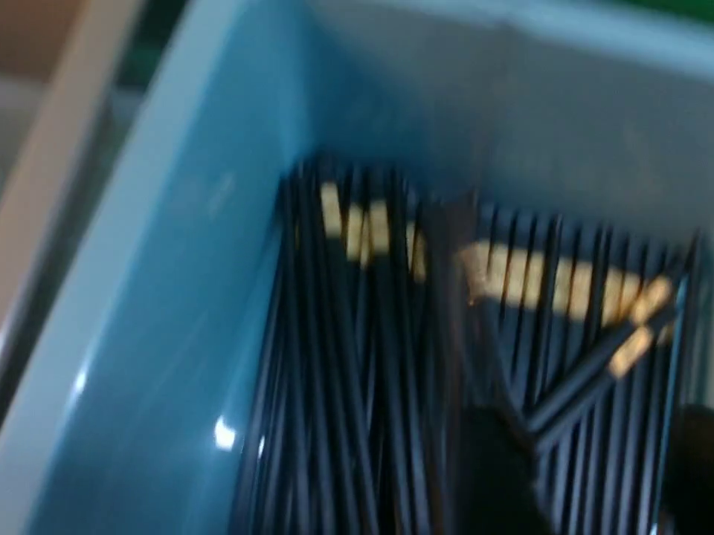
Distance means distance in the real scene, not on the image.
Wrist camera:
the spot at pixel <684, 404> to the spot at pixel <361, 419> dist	4.7 in.
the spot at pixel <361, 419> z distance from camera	9.1 in.
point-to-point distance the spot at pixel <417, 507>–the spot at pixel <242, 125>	5.5 in.
